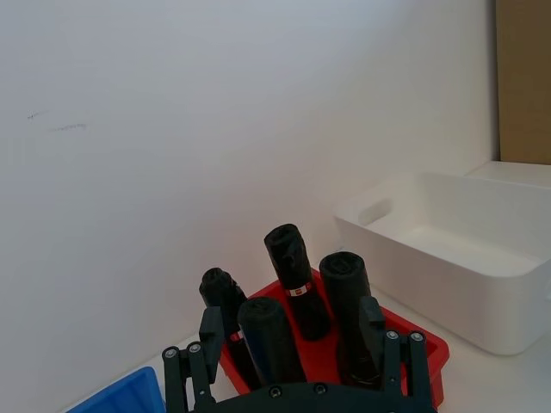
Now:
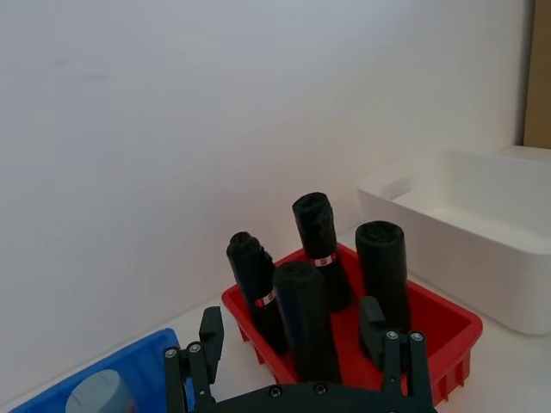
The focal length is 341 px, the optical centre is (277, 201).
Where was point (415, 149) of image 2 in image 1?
[392, 171]
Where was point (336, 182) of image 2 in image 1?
[315, 209]
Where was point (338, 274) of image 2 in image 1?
[314, 303]
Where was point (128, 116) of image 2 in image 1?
[104, 160]
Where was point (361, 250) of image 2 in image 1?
[325, 283]
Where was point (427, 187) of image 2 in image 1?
[404, 208]
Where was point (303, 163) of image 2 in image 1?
[280, 193]
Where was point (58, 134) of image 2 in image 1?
[36, 182]
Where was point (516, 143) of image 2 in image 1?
[493, 158]
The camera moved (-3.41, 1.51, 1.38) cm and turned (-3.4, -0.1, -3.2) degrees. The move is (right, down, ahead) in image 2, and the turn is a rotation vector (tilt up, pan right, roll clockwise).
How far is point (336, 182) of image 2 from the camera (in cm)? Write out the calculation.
In image 1: (315, 209)
Lens distortion: small
With the camera's turn undone = (315, 209) rotated by (3.4, 0.1, 3.2) degrees = (316, 191)
Shift in x = 316 − 336 = -20 px
Pixels from centre = 316 − 277 = 39 px
Depth = (focal length × move right − pixels from centre × move ahead) ÷ shift = (341 × (-3.41) − 39 × 1.38) ÷ (-20) = (-1162.81 − 53.82) ÷ (-20) = -1216.63 ÷ (-20) = 60.8 cm
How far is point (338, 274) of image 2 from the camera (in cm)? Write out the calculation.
In image 1: (314, 303)
Lens distortion: small
With the camera's turn undone = (314, 303) rotated by (3.4, 0.1, 3.2) degrees = (309, 283)
Shift in x = 309 − 338 = -29 px
Pixels from centre = 309 − 277 = 32 px
Depth = (focal length × move right − pixels from centre × move ahead) ÷ shift = (341 × (-3.41) − 32 × 1.38) ÷ (-29) = (-1162.81 − 44.16) ÷ (-29) = -1206.97 ÷ (-29) = 41.6 cm
